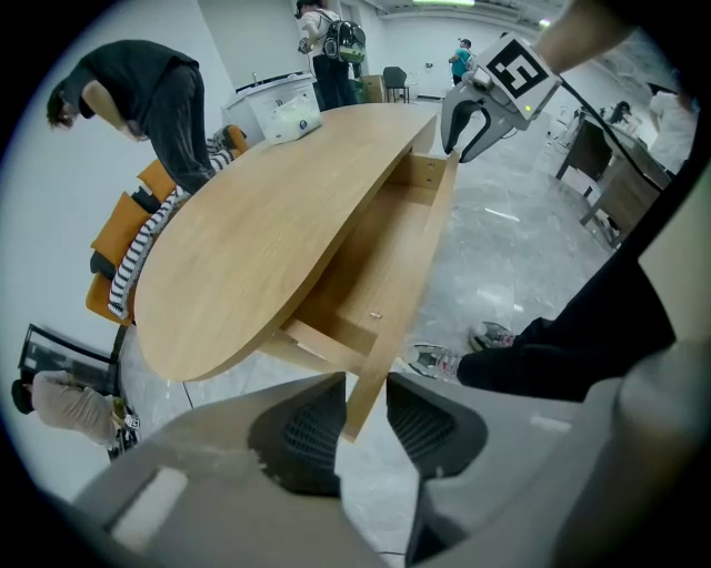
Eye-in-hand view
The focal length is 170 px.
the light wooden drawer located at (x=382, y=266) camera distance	0.203 m
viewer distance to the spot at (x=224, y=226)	0.171 m
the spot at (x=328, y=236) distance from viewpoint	0.132 m
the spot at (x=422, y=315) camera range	0.528 m
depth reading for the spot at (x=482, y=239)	0.633 m
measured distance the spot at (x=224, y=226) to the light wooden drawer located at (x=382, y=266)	0.210 m
